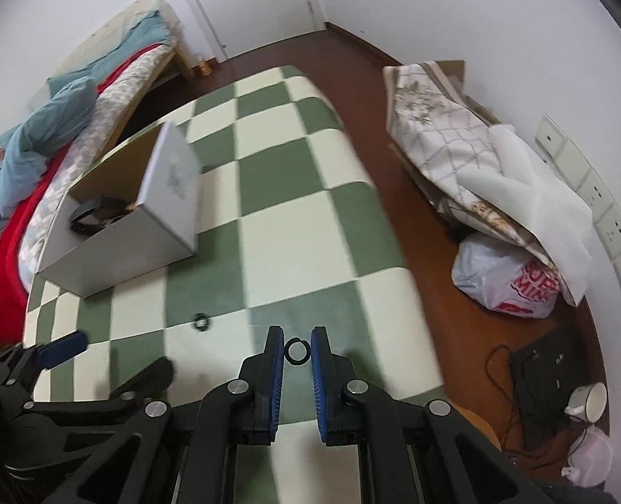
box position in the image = <124, 236>
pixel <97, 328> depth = 20 centimeters
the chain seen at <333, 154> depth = no chain in view
